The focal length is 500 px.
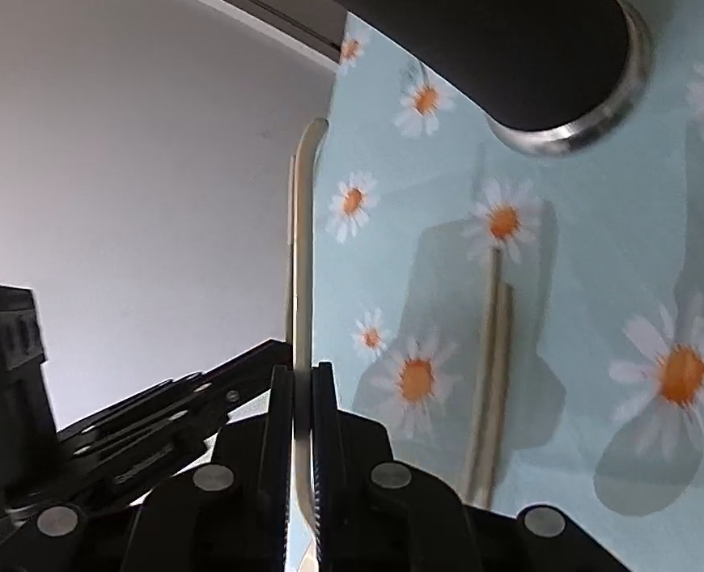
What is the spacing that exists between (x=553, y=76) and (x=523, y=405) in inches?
6.27

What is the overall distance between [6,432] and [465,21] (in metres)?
0.249

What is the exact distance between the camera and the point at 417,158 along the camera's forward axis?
34.5 centimetres

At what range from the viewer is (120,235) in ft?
4.270

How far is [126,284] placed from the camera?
1308 mm

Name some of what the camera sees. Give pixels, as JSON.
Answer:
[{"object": "cream plastic spoon", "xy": [300, 273]}]

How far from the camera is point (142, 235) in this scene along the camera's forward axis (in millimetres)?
1344

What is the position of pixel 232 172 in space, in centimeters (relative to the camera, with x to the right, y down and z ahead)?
(-38.5, -36.8, 155.3)

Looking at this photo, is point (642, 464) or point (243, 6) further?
point (243, 6)

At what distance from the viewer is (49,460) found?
17.3 centimetres

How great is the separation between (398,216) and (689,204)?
201 millimetres

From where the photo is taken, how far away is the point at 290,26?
1.614 metres

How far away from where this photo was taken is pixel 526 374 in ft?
0.779

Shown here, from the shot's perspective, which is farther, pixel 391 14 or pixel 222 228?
pixel 222 228

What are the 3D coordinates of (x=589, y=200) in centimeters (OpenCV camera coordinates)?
(12.3, -4.2, 23.2)

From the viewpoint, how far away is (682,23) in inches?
7.71

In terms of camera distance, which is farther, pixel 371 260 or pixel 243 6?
pixel 243 6

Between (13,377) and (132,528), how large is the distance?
0.134 meters
